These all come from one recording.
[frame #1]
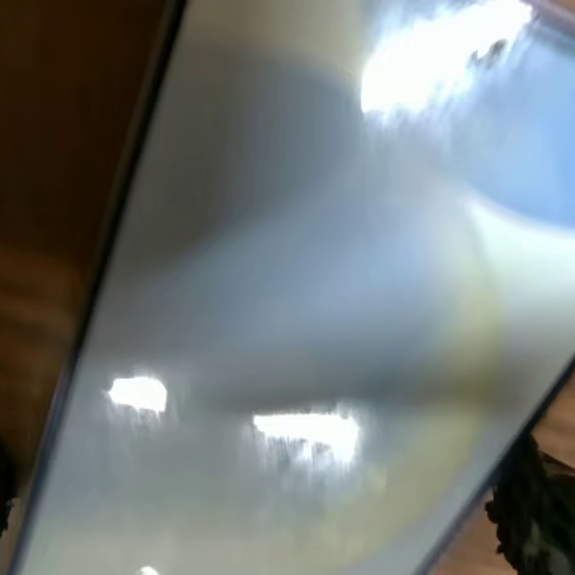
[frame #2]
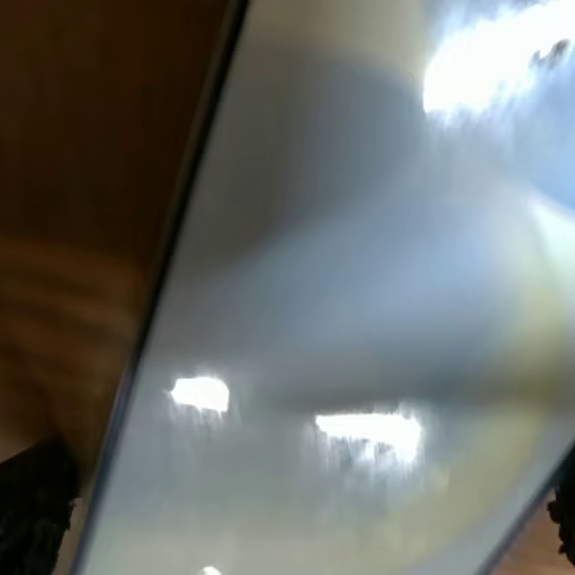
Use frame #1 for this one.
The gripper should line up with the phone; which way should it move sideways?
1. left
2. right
2

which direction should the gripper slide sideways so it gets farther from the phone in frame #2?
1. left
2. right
1

